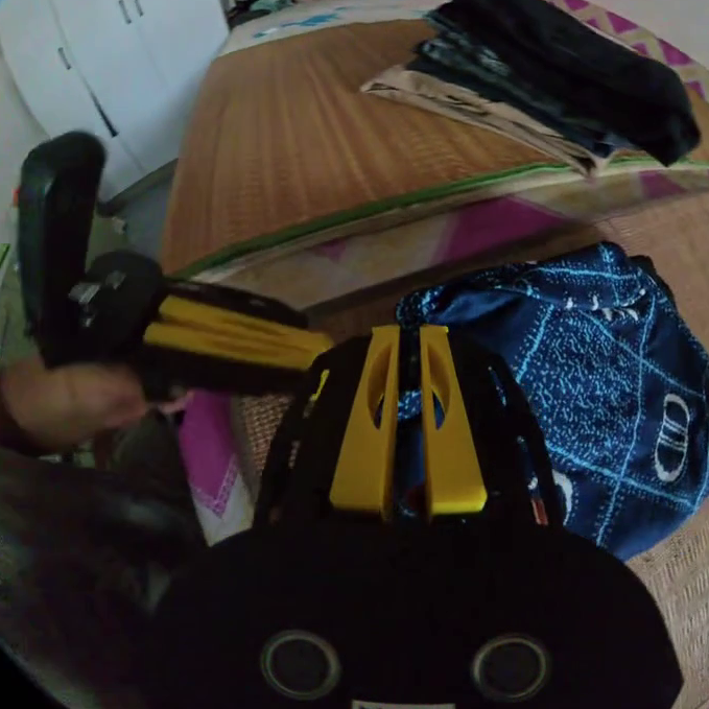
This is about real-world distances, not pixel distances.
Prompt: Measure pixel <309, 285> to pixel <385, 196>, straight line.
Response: 0.158 metres.

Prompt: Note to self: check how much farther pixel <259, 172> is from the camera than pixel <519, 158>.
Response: 0.091 metres.

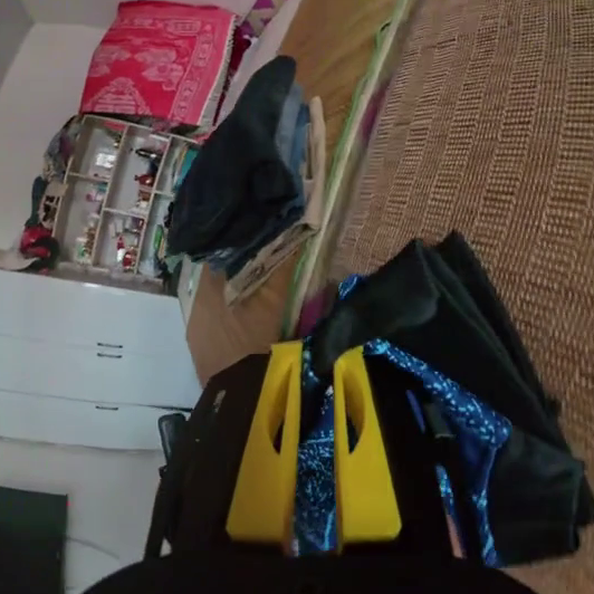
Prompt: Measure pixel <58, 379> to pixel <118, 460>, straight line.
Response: 1.011 metres.

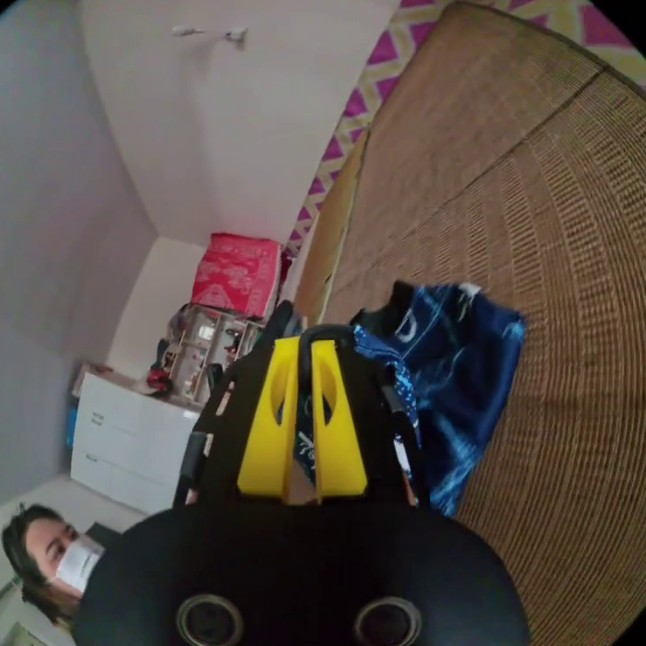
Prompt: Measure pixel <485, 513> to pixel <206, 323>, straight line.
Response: 3.679 metres.

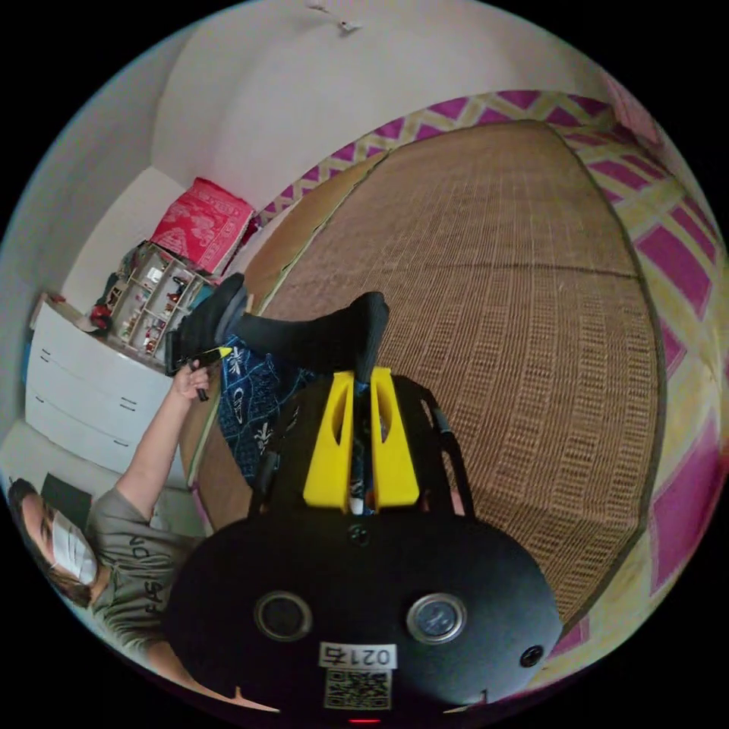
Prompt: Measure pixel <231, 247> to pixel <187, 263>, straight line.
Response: 0.629 metres.

